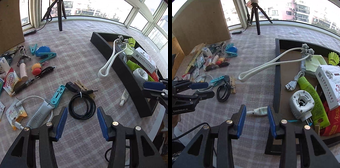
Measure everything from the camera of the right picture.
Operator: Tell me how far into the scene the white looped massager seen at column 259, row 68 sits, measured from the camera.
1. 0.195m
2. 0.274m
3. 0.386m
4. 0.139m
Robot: 1.
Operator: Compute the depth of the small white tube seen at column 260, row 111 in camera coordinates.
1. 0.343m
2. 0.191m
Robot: 2.
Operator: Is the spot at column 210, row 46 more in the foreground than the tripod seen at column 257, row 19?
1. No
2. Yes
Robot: 1.
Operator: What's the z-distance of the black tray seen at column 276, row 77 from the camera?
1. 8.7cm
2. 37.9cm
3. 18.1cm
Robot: 3.
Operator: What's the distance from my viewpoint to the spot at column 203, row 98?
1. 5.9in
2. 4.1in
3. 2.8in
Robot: 1.
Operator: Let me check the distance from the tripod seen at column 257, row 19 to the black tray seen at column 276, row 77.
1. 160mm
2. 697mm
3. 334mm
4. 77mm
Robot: 3.
